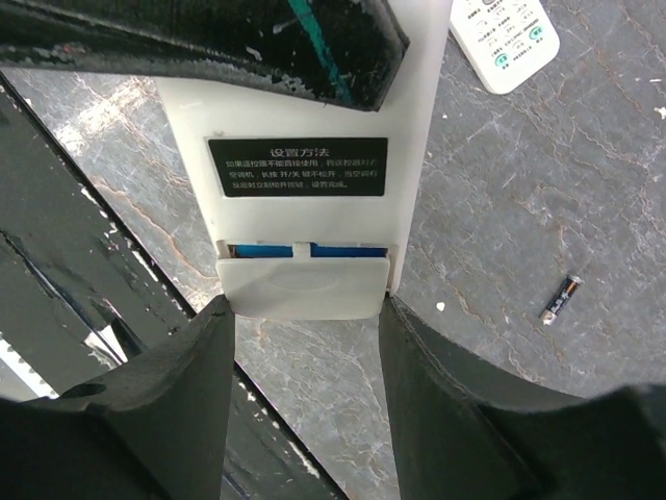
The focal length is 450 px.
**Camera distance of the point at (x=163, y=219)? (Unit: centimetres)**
About 29.8 centimetres.

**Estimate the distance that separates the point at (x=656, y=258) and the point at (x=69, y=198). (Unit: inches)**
About 16.8 inches.

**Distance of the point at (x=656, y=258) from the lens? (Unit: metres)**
About 0.353 metres.

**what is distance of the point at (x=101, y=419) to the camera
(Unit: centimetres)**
About 4.8 centimetres.

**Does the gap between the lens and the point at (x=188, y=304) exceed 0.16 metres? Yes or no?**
Yes.

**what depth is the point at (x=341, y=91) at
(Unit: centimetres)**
About 7.3 centimetres.

